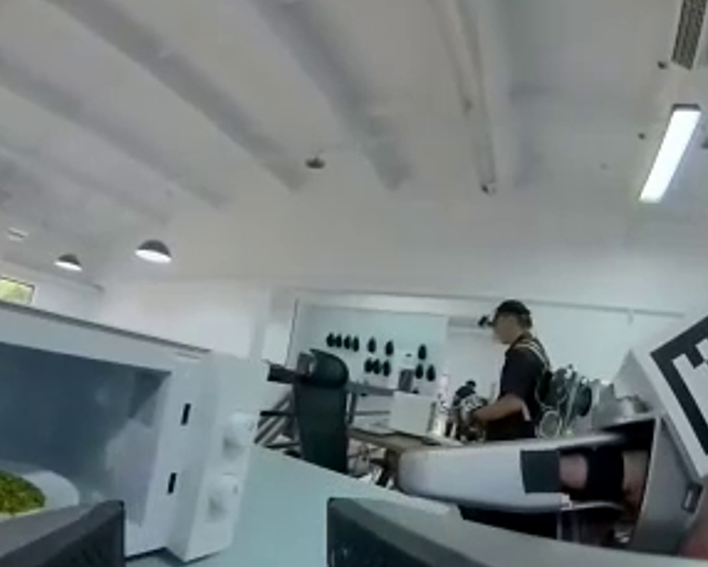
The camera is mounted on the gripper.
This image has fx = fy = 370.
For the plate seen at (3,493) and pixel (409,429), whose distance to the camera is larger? pixel (409,429)
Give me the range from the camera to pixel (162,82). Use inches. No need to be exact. 121 inches
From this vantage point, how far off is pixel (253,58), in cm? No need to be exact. 306 centimetres
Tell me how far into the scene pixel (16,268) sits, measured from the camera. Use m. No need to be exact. 4.08 metres
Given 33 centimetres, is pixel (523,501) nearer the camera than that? yes
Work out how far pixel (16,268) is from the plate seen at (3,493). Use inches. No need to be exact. 237 inches
